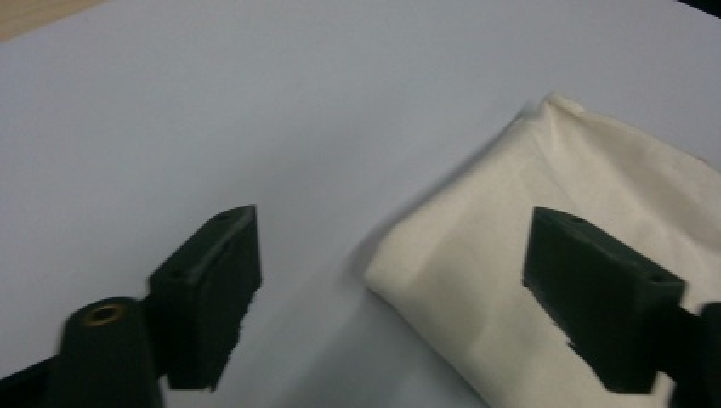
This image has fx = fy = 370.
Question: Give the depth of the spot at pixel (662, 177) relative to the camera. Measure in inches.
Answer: about 6.3 in

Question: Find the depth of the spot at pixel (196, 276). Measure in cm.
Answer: about 6.4 cm

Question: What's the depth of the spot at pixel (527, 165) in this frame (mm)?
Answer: about 156 mm

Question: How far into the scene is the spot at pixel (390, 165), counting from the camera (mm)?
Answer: about 163 mm

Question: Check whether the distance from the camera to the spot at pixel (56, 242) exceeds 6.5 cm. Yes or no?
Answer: yes

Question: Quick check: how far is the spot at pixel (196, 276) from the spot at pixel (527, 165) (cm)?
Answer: about 13.8 cm

